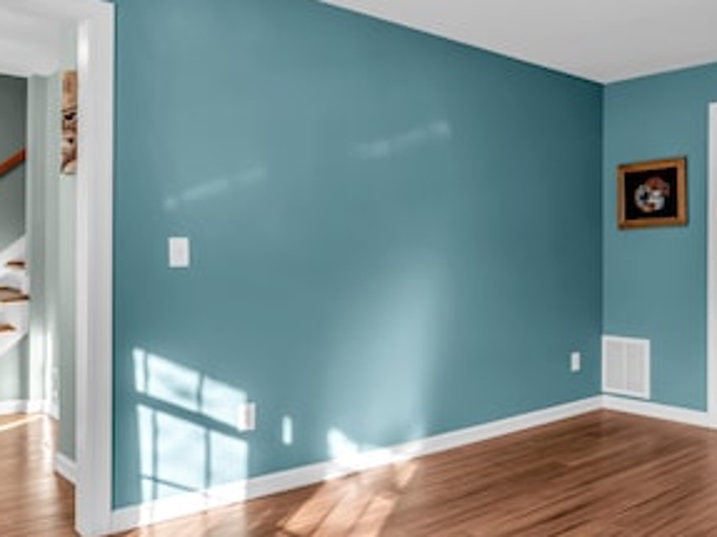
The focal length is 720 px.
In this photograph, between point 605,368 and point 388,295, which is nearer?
point 388,295

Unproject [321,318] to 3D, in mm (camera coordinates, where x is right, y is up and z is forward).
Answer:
(-160, -256, 3891)

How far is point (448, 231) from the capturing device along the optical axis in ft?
14.4

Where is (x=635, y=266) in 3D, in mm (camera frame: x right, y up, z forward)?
(2018, 15, 4988)

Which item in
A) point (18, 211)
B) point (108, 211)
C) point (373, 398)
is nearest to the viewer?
point (108, 211)

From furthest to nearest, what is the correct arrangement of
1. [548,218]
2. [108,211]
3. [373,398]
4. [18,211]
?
[18,211] → [548,218] → [373,398] → [108,211]

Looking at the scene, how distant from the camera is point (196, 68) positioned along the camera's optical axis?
351 centimetres

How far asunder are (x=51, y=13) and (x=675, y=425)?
4132 mm

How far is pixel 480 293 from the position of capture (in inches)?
180

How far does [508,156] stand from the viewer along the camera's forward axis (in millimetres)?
4675

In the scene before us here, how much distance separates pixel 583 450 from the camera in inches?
162

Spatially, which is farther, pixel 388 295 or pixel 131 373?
pixel 388 295

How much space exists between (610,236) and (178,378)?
320 centimetres

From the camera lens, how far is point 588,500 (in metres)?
3.26

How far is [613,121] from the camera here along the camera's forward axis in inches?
203

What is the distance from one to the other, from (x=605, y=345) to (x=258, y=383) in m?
2.74

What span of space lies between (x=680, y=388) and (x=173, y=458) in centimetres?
321

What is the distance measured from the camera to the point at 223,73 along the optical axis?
141 inches

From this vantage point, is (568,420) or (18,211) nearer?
(568,420)

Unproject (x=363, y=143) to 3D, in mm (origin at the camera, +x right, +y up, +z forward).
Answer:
(54, 682, 4035)

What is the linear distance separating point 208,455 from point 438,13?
8.27ft

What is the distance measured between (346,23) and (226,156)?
101 cm

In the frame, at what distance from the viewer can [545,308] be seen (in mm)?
4895
